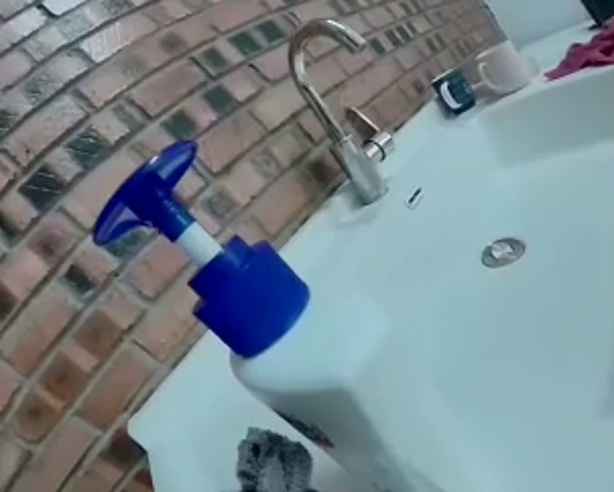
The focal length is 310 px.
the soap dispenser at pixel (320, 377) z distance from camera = 6.1 centimetres
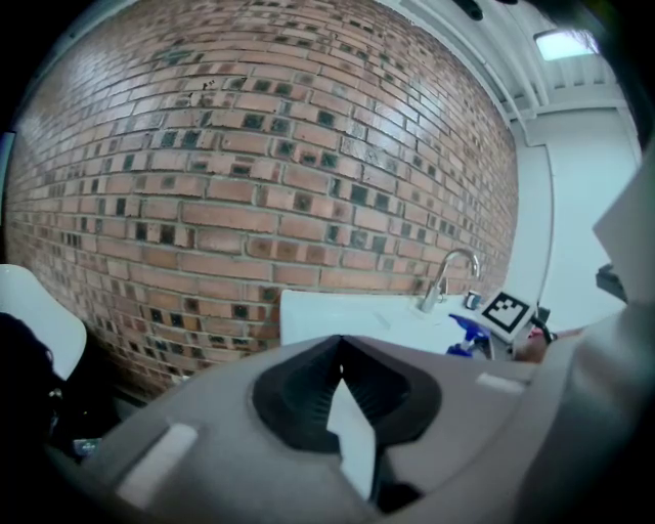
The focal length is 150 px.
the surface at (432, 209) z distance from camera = 49.6 centimetres
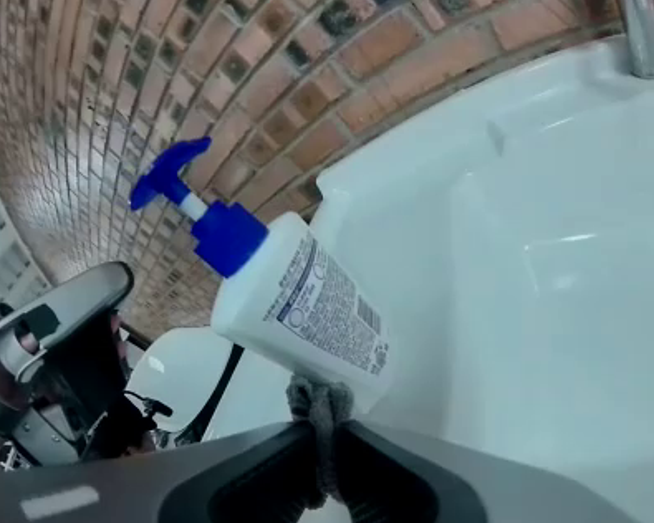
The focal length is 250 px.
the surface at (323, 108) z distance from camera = 37.1 centimetres
